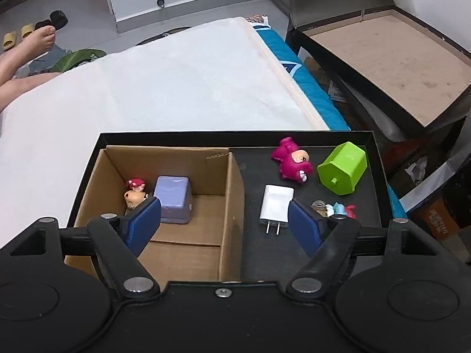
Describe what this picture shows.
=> A black gripper with blue pads is in front of a black tray holding a cardboard box, small toys, a green block and a white plug, with a white-covered surface behind it and part of a person at the upper left.
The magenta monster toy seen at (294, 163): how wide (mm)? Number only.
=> 58
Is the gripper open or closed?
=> The gripper is open.
